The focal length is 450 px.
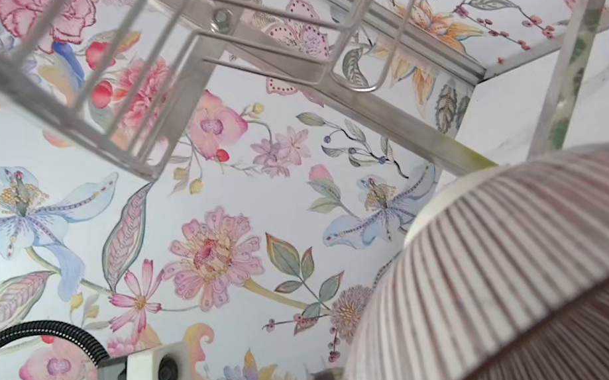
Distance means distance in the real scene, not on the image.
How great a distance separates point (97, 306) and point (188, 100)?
0.635 meters

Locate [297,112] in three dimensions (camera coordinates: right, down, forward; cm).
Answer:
(-1.0, -12.9, 76.4)

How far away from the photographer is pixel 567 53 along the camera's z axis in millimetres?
236

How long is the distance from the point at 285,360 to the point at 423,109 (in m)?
0.471

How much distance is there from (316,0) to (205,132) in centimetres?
28.8

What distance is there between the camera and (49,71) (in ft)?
2.339

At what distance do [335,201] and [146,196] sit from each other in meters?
0.307

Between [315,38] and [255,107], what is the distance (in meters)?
0.156

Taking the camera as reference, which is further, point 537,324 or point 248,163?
point 248,163

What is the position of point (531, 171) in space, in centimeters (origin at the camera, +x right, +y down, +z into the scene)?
(4.3, -0.3, 8.0)

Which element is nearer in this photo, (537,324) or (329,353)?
(537,324)

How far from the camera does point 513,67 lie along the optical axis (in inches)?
26.66

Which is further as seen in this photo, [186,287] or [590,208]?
[186,287]

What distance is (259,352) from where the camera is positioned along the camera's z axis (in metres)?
0.766

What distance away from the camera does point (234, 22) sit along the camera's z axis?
195 millimetres

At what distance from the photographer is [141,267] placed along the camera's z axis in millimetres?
738

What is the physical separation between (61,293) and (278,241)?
0.330 meters

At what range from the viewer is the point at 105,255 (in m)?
0.731

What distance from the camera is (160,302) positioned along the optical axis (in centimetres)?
74.4

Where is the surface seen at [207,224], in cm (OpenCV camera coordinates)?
(-15.4, 4.8, 75.0)

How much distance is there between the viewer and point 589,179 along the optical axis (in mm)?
69
